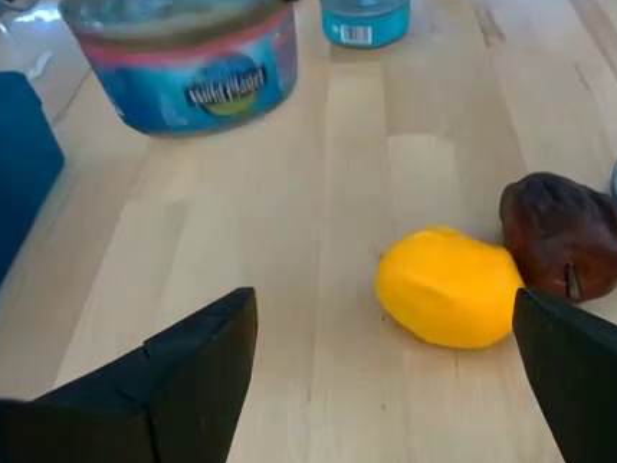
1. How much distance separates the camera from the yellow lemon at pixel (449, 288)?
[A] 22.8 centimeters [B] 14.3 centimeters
[A] 22.8 centimeters
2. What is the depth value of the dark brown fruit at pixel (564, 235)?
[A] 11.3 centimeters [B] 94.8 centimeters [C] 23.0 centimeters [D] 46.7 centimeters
[C] 23.0 centimeters
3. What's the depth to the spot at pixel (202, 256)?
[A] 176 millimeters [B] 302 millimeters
[B] 302 millimeters
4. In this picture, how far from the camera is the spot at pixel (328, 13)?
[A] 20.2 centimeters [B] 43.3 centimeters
[B] 43.3 centimeters
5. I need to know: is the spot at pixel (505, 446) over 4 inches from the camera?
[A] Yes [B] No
[A] Yes
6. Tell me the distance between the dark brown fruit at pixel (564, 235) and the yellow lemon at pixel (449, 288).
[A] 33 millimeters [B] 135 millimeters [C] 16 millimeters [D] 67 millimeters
[D] 67 millimeters
